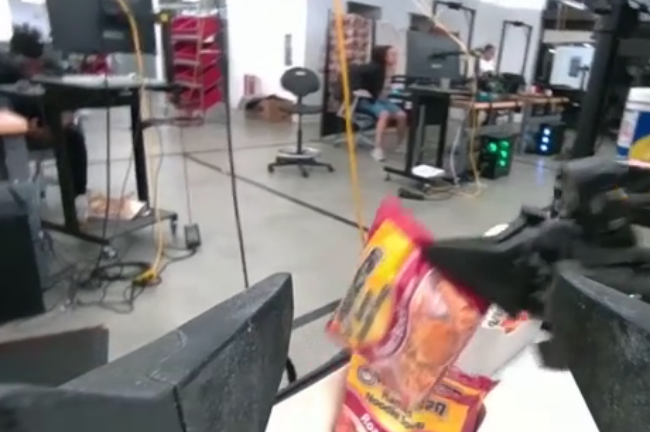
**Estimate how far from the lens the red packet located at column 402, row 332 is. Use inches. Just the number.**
13.5

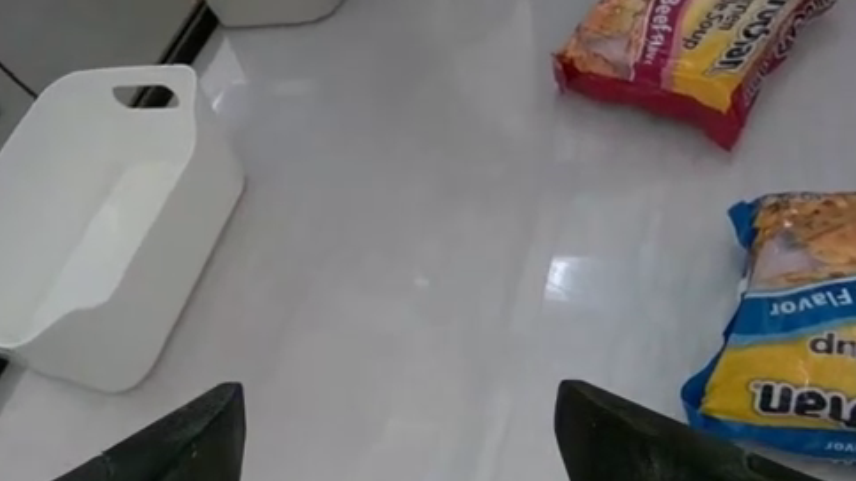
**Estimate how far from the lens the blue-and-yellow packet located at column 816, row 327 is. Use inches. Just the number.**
8.2

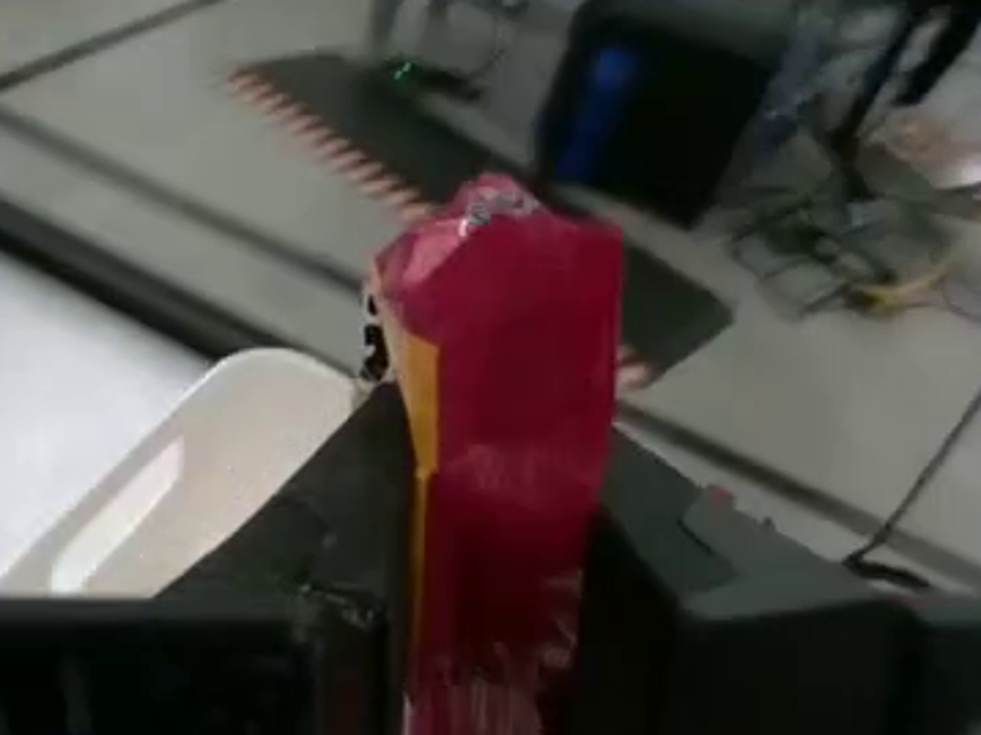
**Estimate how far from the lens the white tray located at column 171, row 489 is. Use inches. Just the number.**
10.7

